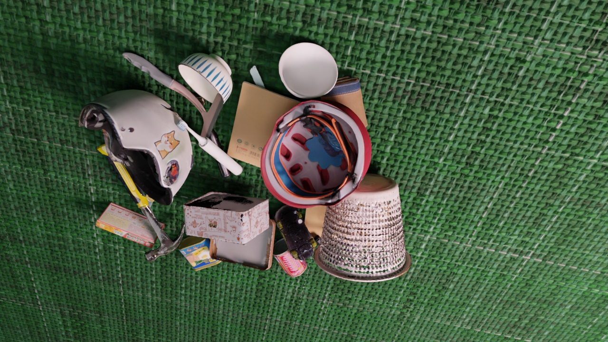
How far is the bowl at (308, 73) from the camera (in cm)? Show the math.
Edges: (278, 70), (338, 70)
Real size across the line of sight ≈ 12.0 cm
Apparent size = 338 − 278 = 60 px
Focal length ≈ 440 px
Depth = focal length × real size / apparent size = 440 × 12.0 / 60 = 88.0 cm
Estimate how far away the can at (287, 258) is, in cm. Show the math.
Edges: (274, 243), (303, 272)
Real size across the line of sight ≈ 11.2 cm
Apparent size = √((303 − 274)² + (272 − 243)²) = 41 px
Depth = focal length × real size / apparent size = 440 × 11.2 / 41 = 120.2 cm
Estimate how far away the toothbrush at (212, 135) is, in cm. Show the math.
Edges: (216, 93), (225, 177)
Real size across the line of sight ≈ 19.7 cm
Apparent size = √((225 − 216)² + (177 − 93)²) = 84 px
Depth = focal length × real size / apparent size = 440 × 19.7 / 84 = 103.2 cm
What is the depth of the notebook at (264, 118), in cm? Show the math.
Edges: (271, 91), (245, 162)
Real size across the line of sight ≈ 17.1 cm
Apparent size = √((271 − 245)² + (162 − 91)²) = 76 px
Depth = focal length × real size / apparent size = 440 × 17.1 / 76 = 99.0 cm
